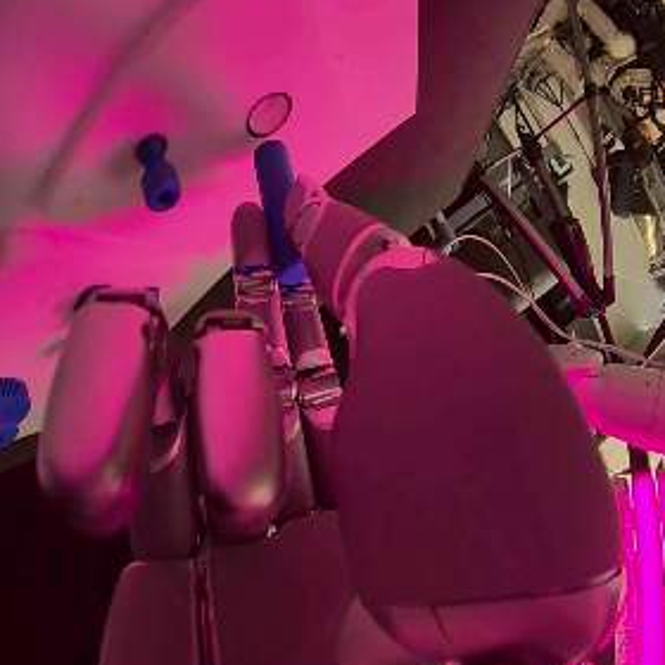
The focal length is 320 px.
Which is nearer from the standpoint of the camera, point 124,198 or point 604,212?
point 124,198

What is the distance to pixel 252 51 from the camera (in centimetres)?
9.7

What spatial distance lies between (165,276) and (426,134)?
0.235m

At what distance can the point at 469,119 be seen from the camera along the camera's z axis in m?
0.282

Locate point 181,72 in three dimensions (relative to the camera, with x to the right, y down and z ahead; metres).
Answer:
(-0.052, -0.068, 0.086)

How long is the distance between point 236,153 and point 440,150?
0.258m

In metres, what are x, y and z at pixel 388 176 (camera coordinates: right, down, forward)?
(0.053, -0.122, 0.294)

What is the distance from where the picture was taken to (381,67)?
14.9 cm

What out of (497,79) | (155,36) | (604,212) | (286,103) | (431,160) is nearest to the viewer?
(155,36)

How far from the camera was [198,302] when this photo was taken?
25.7 centimetres

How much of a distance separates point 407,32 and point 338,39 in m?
0.045

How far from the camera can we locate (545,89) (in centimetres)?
205.0

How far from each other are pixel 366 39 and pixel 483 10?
0.091 metres

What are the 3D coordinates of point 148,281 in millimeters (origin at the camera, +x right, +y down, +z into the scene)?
(-113, -24, 179)

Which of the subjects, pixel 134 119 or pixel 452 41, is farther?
pixel 452 41

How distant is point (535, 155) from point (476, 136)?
0.344 m

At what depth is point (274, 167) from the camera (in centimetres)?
13.3

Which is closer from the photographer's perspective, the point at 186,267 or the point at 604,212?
the point at 186,267

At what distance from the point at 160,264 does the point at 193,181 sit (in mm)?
59

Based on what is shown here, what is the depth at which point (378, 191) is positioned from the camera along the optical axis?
1.029 ft

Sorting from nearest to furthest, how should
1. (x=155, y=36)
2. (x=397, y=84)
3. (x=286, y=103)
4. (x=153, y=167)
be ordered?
(x=155, y=36), (x=153, y=167), (x=286, y=103), (x=397, y=84)

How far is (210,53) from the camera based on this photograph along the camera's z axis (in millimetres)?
87

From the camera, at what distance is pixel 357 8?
0.351 ft
